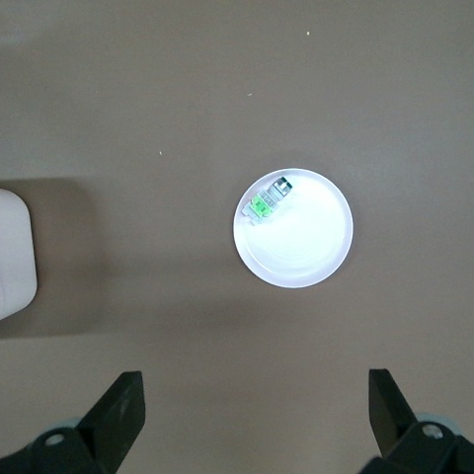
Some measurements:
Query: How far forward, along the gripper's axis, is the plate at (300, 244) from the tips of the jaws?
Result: About 44.5cm, forward only.
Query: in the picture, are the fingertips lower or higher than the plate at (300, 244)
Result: The fingertips are lower in the picture.
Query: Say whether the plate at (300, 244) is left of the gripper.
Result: nope
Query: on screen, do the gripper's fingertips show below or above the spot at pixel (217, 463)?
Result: In the camera image, the gripper's fingertips are above the spot at pixel (217, 463).
